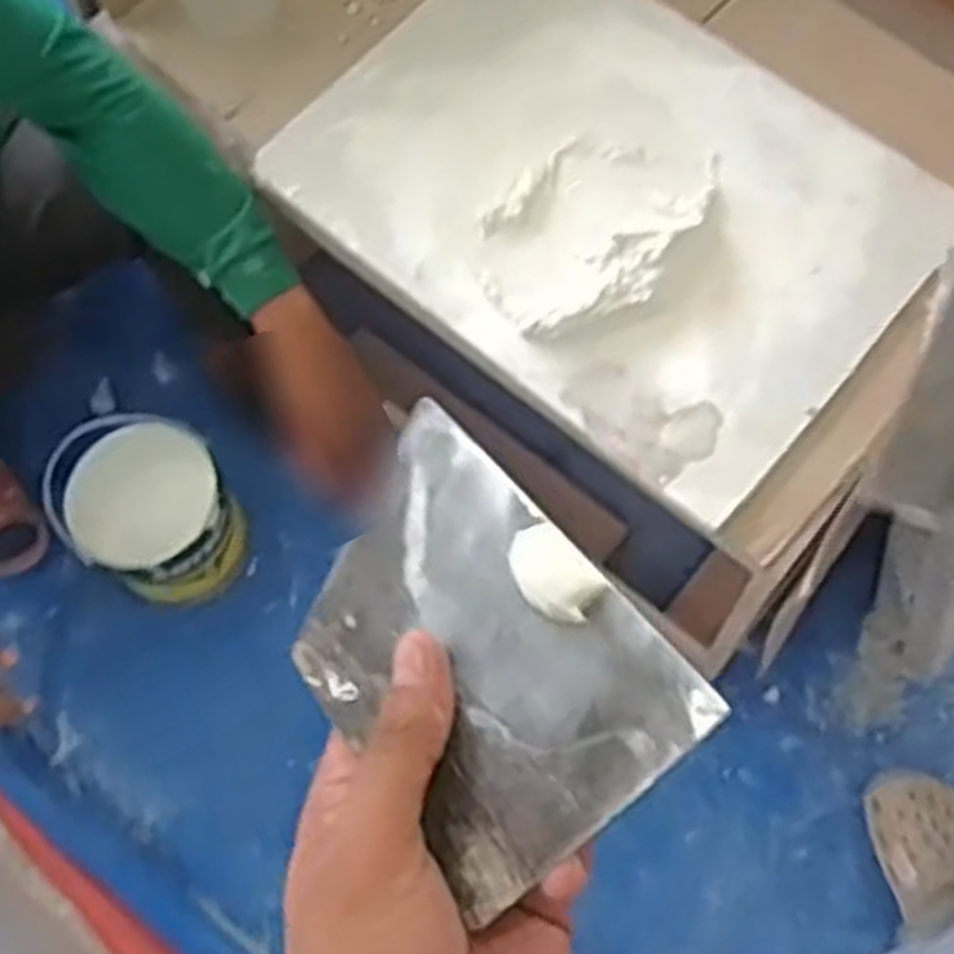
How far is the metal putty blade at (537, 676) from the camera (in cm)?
34.5
